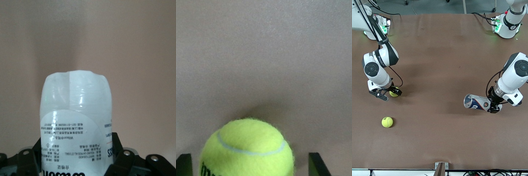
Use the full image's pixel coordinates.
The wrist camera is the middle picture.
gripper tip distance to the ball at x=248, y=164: 1.6 inches
